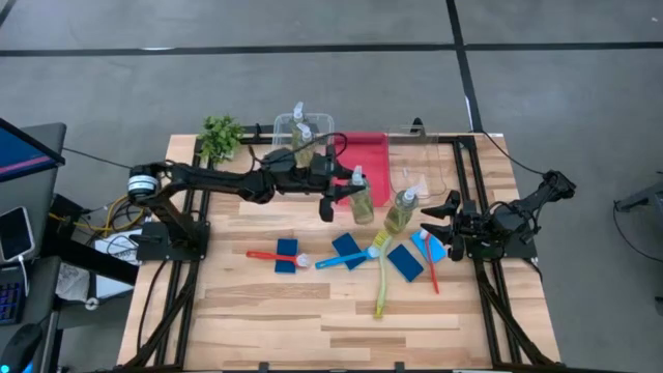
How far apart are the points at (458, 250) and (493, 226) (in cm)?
10.6
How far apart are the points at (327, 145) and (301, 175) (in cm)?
9.6
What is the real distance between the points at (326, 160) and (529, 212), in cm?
54.5
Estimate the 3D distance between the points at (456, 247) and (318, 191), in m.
0.352
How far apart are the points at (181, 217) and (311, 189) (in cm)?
38.6
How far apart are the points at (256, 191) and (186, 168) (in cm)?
15.5
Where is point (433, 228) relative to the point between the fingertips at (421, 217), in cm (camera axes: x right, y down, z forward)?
2.4, 2.6, -2.9
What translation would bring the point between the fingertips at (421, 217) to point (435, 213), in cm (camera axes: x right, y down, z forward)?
4.4, -0.7, 1.8
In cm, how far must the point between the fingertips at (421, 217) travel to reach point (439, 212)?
5.6
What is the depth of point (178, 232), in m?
0.889
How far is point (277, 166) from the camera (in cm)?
70.3
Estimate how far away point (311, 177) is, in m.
0.715
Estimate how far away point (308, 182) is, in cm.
75.0
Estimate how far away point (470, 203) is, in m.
0.802
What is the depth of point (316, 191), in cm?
77.5
